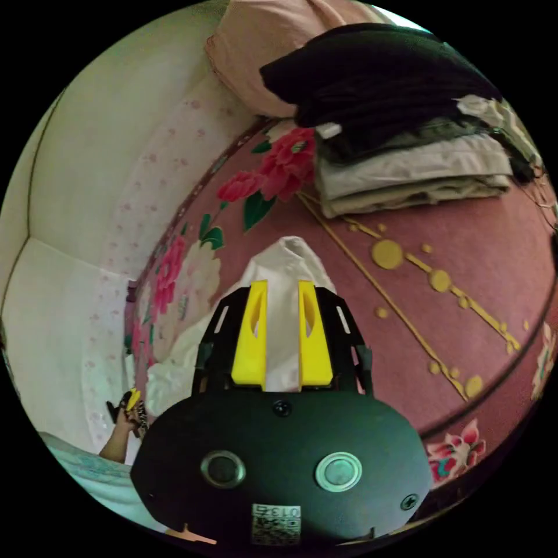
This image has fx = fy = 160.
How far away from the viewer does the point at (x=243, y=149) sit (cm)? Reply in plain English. Looks like 89.5 centimeters.
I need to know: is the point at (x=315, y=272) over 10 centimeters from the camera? Yes
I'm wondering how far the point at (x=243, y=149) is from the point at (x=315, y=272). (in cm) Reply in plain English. Around 114.7 centimeters.
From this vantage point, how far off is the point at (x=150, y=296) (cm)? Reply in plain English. Roughly 116.1 centimeters.
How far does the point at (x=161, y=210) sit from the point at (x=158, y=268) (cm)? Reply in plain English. Around 67.1 centimeters.
